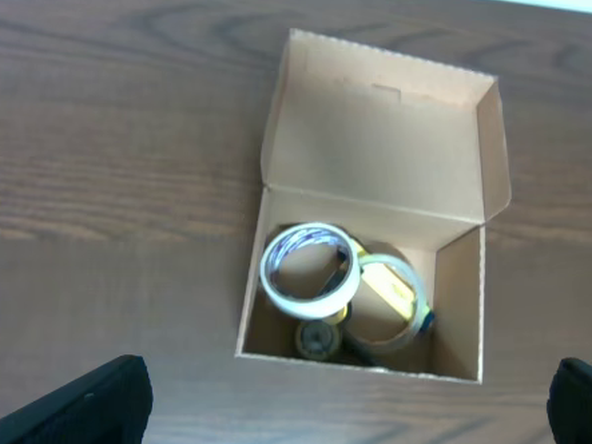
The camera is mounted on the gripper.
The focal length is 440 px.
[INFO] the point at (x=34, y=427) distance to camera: 0.07m
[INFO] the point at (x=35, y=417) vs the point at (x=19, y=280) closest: The point at (x=35, y=417)
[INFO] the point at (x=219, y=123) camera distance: 0.48m
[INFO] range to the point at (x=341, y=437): 0.40m
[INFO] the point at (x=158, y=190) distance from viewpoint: 0.45m
